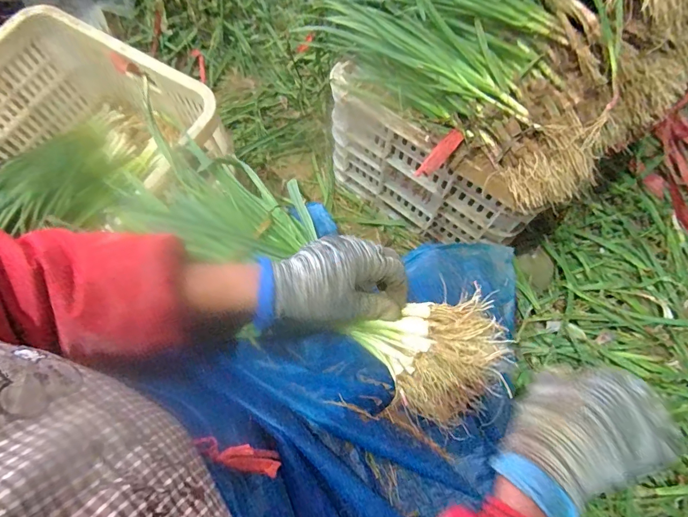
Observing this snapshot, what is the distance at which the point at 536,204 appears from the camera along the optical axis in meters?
0.561

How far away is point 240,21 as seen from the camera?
1.079 m

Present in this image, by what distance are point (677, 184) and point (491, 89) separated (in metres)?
0.623

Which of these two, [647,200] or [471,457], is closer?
[471,457]

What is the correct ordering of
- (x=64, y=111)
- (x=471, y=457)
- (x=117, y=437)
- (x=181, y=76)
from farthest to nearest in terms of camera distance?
(x=64, y=111) > (x=181, y=76) > (x=471, y=457) > (x=117, y=437)

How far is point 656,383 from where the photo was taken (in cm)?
64.4

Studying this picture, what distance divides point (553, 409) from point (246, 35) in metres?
1.139

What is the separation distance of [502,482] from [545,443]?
41 millimetres

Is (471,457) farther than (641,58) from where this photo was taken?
No

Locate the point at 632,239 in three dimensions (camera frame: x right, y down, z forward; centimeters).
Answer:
(55.6, -3.6, 77.2)

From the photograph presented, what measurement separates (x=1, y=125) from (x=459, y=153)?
2.834ft

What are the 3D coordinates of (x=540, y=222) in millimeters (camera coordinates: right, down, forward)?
(398, -72, 809)

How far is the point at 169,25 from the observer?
1070 millimetres

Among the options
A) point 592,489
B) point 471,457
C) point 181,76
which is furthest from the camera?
point 181,76

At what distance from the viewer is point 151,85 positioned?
72.4 centimetres

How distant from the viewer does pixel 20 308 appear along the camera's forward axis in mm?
267

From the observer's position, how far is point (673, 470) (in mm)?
725

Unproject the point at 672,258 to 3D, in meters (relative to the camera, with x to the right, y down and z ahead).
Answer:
(0.618, -0.001, 0.753)

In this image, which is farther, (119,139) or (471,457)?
(119,139)

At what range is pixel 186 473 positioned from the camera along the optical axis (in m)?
0.217

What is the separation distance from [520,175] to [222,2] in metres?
0.952

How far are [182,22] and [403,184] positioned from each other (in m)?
0.790

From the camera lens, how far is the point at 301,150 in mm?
992
